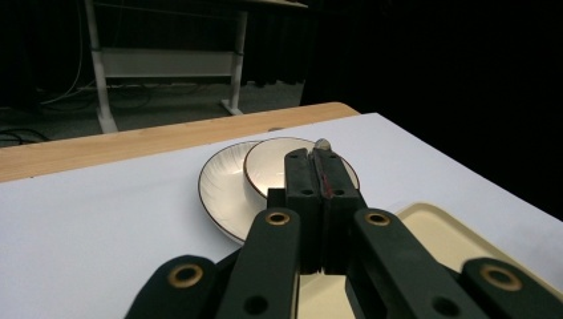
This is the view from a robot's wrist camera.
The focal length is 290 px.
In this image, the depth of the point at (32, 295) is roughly 21 centimeters.
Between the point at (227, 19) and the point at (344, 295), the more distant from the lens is the point at (227, 19).
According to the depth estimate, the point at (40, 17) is 126 centimeters from the camera.
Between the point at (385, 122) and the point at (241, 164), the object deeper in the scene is the point at (385, 122).
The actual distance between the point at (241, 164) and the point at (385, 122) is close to 36 centimeters.
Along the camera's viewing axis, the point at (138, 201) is 30 centimeters out.
